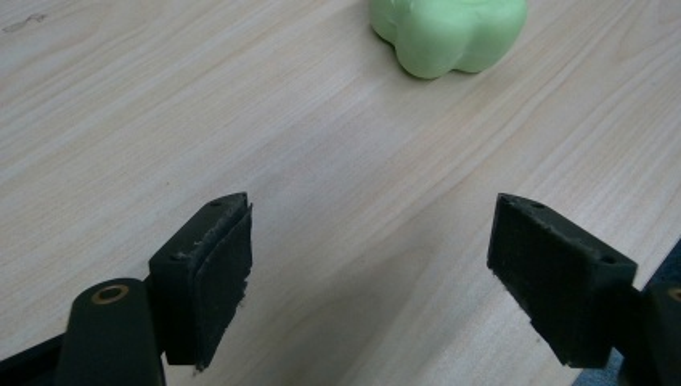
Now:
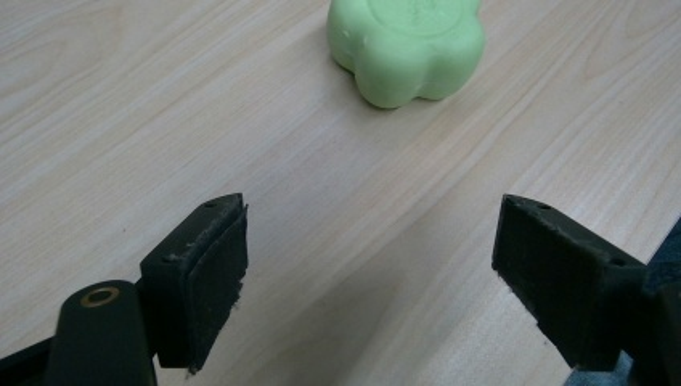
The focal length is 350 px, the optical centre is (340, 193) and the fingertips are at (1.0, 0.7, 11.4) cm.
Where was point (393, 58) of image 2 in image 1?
[439, 23]
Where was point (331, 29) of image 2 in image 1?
out of view
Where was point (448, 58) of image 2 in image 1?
[492, 26]
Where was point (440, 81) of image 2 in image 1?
[481, 51]
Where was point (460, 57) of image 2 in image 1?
[503, 25]
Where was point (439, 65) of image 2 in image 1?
[482, 33]
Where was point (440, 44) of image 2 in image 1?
[485, 11]
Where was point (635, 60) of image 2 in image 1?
[667, 44]
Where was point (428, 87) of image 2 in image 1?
[467, 58]
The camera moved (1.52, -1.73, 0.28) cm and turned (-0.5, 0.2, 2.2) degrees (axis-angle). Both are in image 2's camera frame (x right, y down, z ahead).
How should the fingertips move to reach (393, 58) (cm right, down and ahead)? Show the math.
Match in image 1: (439, 23)
Lens distortion: small
Corrected for the turn = (439, 23) rotated by (0.5, -0.2, -2.2) degrees = (431, 16)
Parallax in y = 16 − 58 = -42 px
Pixels from centre = 16 − 193 = -177 px
Depth = (focal length × move down − pixels from centre × move ahead) / parallax = (350 × (-1.73) − (-177) × 0.28) / (-42) = (-605.5 − (-49.56)) / (-42) = -555.94 / (-42) = 13.2 cm
Right of the camera = (x − centre x) × depth / focal length = (393 − 340) × 13.2 / 350 = 2.0 cm
Down from the camera = (y − centre y) × depth / focal length = (58 − 193) × 13.2 / 350 = -5.1 cm
Offset = (right, down, depth) − fingertips = (2.0, -5.1, 13.2) − (1.0, 0.7, 11.4) = (1.0, -5.8, 1.8) cm
Would closing now pinch that exact spot? no
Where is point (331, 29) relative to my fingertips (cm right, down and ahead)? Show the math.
Match in image 1: out of view, so can't triangulate
Depth ≈ 14.3 cm
Right of the camera = (x − centre x) × depth / focal length = (331 − 340) × 14.3 / 350 = -0.4 cm
Down from the camera = (y − centre y) × depth / focal length = (29 − 193) × 14.3 / 350 = -6.7 cm
Offset = (right, down, depth) − fingertips = (-0.4, -6.7, 14.3) − (1.0, 0.7, 11.4) = (-1.4, -7.4, 2.9) cm
Would closing now pinch that exact spot? no
